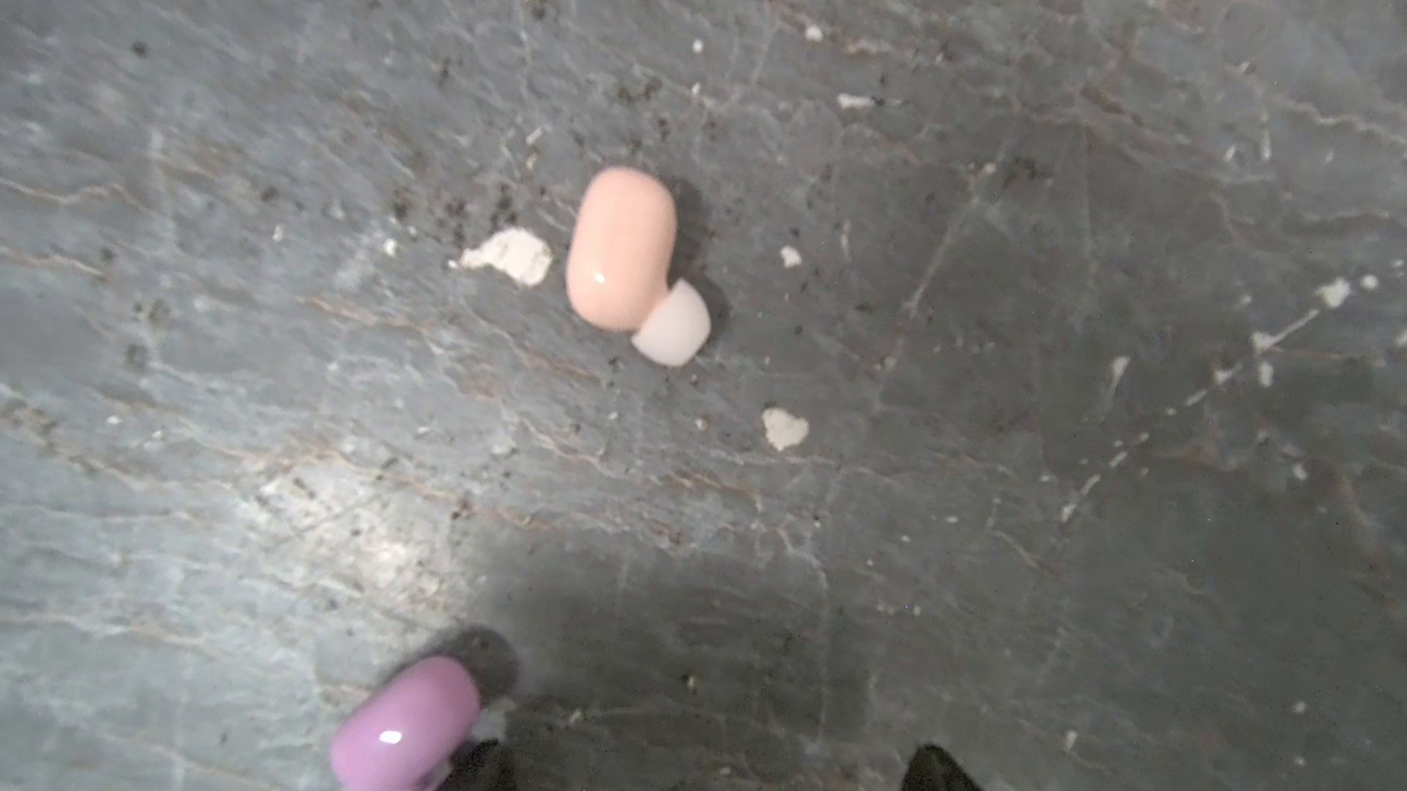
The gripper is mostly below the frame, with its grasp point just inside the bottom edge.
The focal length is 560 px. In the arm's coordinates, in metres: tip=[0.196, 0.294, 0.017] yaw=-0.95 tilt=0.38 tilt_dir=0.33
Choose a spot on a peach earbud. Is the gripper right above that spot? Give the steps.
Peach earbud: at (622, 246)
Spot straight below the gripper: (702, 738)
Error right in the image ≈ -0.012 m
Error up in the image ≈ 0.079 m
Image right, in the arm's axes = (cos(yaw), sin(yaw)) = (cos(-0.95), sin(-0.95)) = (0.582, -0.813)
Image up, in the arm's axes = (-sin(yaw), cos(yaw)) = (0.813, 0.582)
Move = error right × image right + error up × image up = -0.012 × (0.582, -0.813) + 0.079 × (0.813, 0.582) = (0.057, 0.056) m
New position = tip + move = (0.196, 0.294) + (0.057, 0.056) = (0.253, 0.350) m
Length of the move = √(0.057² + 0.056²) = 0.080 m
Lined up (within 0.02 m)? 0.080 ≥ 0.02, so no
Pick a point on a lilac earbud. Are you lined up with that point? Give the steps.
Lilac earbud: at (405, 728)
Spot straight below the gripper: (702, 738)
Error right in the image ≈ -0.046 m
Error up in the image ≈ 0.012 m
Image right, in the arm's axes = (cos(yaw), sin(yaw)) = (cos(-0.95), sin(-0.95)) = (0.582, -0.813)
Image up, in the arm's axes = (-sin(yaw), cos(yaw)) = (0.813, 0.582)
Move = error right × image right + error up × image up = -0.046 × (0.582, -0.813) + 0.012 × (0.813, 0.582) = (-0.017, 0.044) m
New position = tip + move = (0.196, 0.294) + (-0.017, 0.044) = (0.179, 0.338) m
Length of the move = √((-0.017)² + 0.044²) = 0.047 m
Lined up (within 0.02 m)? 0.047 ≥ 0.02, so no
